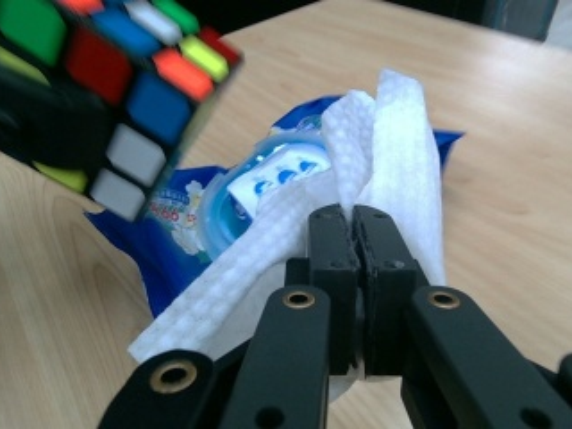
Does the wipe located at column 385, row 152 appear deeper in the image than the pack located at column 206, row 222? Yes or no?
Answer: No.
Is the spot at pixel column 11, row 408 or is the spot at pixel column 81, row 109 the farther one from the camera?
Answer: The spot at pixel column 11, row 408.
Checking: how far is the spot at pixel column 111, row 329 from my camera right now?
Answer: About 0.215 m.
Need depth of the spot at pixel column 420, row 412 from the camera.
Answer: About 0.064 m.
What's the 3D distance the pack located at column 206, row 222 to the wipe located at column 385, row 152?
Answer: About 0.121 m.
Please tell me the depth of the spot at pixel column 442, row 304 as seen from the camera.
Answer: About 0.066 m.
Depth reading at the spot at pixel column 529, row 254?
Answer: About 0.213 m.
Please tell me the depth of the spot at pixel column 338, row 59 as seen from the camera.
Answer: About 0.417 m.
